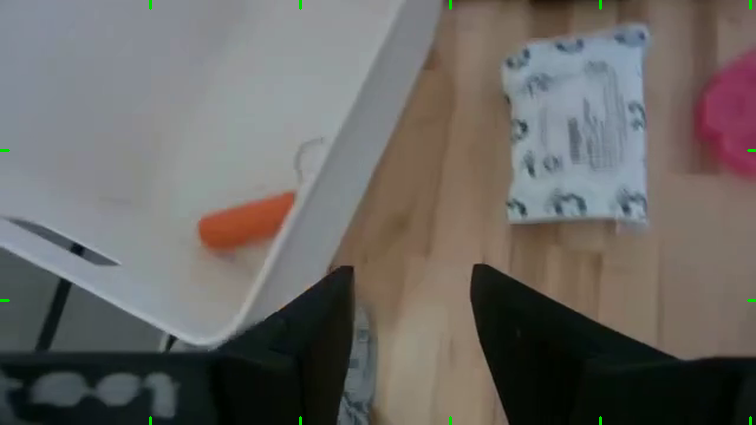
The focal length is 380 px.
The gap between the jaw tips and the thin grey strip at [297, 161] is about 33.5 cm.
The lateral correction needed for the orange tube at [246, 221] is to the left.
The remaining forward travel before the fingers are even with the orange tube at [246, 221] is 26.8 cm.
